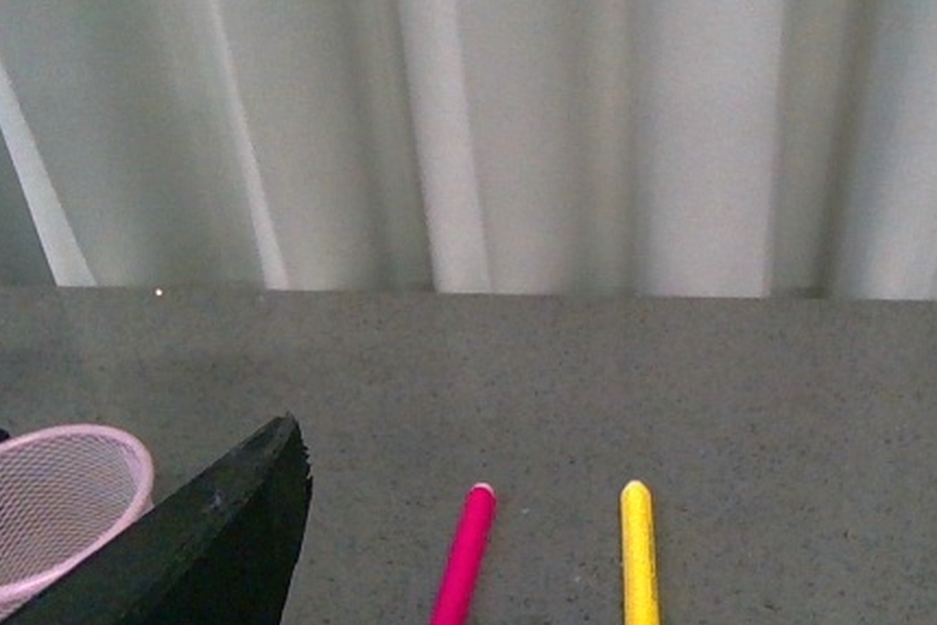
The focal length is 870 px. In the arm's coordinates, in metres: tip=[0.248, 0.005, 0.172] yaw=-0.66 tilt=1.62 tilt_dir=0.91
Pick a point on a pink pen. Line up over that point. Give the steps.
Pink pen: pixel (470, 543)
Going straight down, the gripper lands: below the image
Error right in the image ~ -0.071 m
Error up in the image ~ 0.238 m
Image right, in the arm's axes = (cos(yaw), sin(yaw)) = (cos(-0.66), sin(-0.66)) = (0.790, -0.613)
Image up, in the arm's axes = (-sin(yaw), cos(yaw)) = (0.613, 0.790)
Move = error right * image right + error up * image up = -0.071 * (0.790, -0.613) + 0.238 * (0.613, 0.790) = (0.090, 0.232) m
New position = tip + move = (0.248, 0.005) + (0.090, 0.232) = (0.338, 0.237) m
Distance to move = sqrt(0.090**2 + 0.232**2) = 0.249 m
Lined up to begin with (within 0.02 m)? 0.249 >= 0.02, so no
